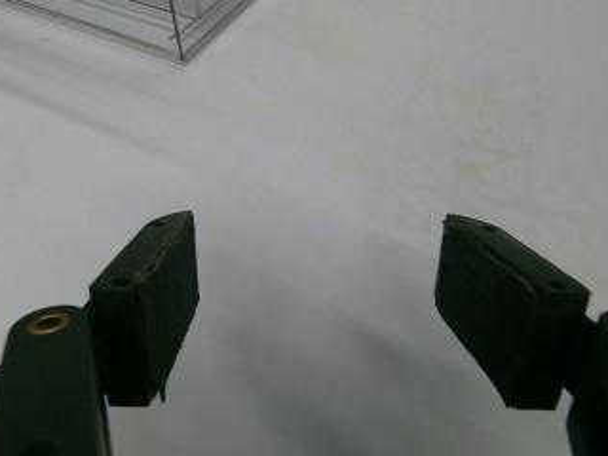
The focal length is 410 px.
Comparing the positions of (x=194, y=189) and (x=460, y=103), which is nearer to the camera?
(x=194, y=189)

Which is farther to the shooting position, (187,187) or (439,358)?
(187,187)

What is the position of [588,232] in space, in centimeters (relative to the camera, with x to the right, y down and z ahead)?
(10.3, 0.2, 15.4)

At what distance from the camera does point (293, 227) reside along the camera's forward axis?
0.488ft

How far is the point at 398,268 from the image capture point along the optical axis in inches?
5.57

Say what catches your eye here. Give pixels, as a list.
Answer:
- clear box (168, 23)

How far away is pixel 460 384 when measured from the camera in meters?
0.121

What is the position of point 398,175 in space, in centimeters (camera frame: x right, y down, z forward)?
(3.7, -2.1, 16.5)

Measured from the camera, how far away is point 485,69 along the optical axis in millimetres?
207

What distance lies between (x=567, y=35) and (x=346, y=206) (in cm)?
17.3

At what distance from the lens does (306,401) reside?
11.6 centimetres

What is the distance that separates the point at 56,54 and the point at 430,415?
0.225 meters

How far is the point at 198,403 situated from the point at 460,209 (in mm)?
113

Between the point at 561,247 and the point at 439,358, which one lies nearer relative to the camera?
the point at 439,358

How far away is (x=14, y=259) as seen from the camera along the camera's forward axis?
135 millimetres

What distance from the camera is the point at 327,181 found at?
161mm

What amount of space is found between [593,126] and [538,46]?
60 mm

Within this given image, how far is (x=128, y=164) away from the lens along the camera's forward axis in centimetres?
16.0
